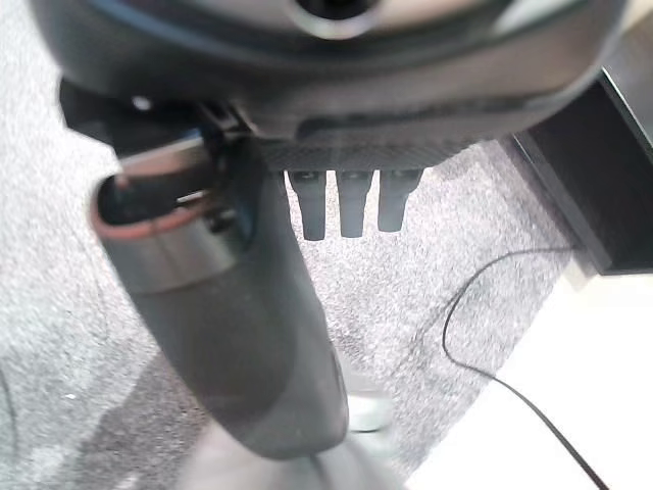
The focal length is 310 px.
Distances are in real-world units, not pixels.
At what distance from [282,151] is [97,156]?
583 millimetres

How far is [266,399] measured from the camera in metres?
0.077

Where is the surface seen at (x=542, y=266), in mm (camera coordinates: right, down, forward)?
(474, 26, 666)

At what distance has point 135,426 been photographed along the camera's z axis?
472 millimetres

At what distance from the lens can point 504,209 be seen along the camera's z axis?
2.174 feet

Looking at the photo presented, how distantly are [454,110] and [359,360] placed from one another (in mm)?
546

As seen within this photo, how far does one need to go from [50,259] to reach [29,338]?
0.119m

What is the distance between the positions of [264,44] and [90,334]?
57.5 centimetres

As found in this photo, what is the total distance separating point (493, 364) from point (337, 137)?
2.266ft

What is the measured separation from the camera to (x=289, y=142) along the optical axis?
61 mm

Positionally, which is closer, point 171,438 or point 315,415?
point 315,415

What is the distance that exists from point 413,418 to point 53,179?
72.8 cm

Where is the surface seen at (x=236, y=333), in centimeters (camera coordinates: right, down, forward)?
(-1.9, 1.7, 6.6)

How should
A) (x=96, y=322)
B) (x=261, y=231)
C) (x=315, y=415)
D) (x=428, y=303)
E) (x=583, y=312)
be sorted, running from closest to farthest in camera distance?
(x=261, y=231) → (x=315, y=415) → (x=96, y=322) → (x=428, y=303) → (x=583, y=312)

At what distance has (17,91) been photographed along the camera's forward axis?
0.487m

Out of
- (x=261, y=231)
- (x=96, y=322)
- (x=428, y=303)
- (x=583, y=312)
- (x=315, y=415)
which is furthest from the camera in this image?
(x=583, y=312)

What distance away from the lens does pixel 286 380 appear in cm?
7.6

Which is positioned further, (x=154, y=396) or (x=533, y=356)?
(x=533, y=356)

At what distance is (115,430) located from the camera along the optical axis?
465mm

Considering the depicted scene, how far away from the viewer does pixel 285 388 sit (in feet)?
0.252

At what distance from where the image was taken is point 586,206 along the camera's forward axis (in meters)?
0.578

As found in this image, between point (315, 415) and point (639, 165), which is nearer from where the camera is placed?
point (315, 415)

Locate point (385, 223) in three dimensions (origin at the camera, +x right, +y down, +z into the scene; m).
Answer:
(0.031, -0.016, 0.156)
